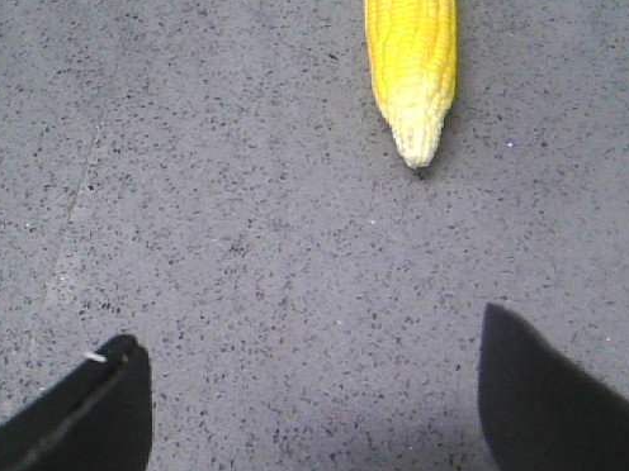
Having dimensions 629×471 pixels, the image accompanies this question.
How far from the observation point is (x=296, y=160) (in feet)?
1.06

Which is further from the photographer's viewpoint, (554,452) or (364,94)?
(364,94)

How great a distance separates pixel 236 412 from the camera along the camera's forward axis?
263mm

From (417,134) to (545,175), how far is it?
0.07m

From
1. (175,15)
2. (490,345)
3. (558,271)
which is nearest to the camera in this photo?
(490,345)

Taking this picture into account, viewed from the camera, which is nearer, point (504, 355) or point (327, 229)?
point (504, 355)

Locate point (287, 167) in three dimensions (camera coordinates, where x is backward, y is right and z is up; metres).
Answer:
(-0.321, -0.014, 0.035)

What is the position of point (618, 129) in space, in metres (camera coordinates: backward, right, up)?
(-0.334, 0.161, 0.056)

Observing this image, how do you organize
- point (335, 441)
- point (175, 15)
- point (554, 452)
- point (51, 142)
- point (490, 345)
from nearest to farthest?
point (554, 452) → point (490, 345) → point (335, 441) → point (51, 142) → point (175, 15)

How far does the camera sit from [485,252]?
11.76 inches

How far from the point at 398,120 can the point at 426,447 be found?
147 mm

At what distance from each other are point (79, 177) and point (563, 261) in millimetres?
241

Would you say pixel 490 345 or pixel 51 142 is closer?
pixel 490 345

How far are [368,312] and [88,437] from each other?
7.98 inches

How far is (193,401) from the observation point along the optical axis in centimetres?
26.5

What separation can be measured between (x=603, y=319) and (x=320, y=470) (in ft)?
0.46

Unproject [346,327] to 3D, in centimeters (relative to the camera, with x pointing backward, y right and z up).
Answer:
(-28.1, 1.4, -4.1)

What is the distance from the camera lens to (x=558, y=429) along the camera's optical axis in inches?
3.47

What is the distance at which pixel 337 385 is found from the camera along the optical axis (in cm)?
26.9

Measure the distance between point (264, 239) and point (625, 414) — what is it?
0.23 m

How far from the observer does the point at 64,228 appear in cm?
30.3

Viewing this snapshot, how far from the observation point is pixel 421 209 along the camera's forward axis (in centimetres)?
31.0

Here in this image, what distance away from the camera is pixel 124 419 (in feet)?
0.34
